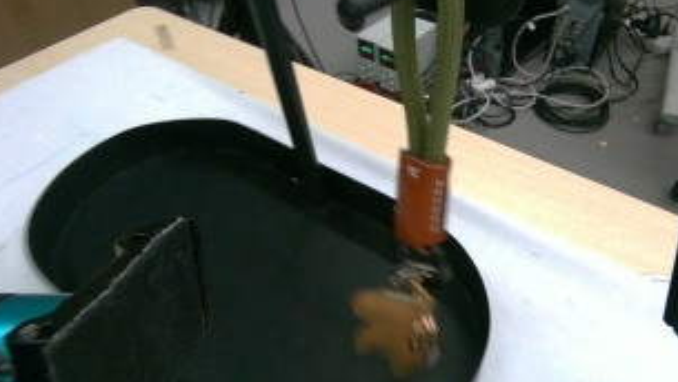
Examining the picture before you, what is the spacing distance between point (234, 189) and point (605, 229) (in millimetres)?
253

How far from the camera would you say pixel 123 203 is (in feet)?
1.12

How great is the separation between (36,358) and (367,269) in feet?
0.77

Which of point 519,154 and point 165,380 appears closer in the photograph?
point 165,380

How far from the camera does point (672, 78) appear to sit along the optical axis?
142.0 centimetres

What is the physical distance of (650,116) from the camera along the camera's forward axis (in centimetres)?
141.5

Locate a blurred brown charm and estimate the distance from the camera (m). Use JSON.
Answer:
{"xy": [392, 327], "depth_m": 0.204}

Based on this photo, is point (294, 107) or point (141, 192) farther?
point (141, 192)

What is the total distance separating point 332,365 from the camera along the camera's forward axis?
243 millimetres

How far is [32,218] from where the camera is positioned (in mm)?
302

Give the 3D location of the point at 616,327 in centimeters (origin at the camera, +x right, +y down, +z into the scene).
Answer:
(14.9, 7.3, 24.2)

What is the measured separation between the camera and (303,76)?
457 mm

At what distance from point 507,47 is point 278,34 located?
1575 mm

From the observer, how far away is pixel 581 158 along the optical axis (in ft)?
4.33

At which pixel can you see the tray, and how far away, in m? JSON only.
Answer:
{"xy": [81, 185], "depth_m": 0.342}

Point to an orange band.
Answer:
[423, 200]

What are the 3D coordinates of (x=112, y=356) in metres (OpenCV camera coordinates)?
(-0.029, 0.021, 0.063)

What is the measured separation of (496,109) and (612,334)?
1.36m

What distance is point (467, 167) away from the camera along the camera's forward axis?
36.1 cm

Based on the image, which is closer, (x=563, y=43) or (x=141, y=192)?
(x=141, y=192)
